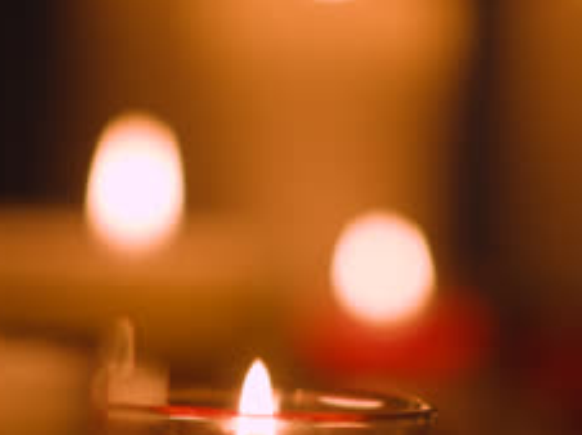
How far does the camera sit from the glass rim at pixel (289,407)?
I'd estimate 37.9 centimetres.
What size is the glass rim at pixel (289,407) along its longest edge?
About 5.8 centimetres.
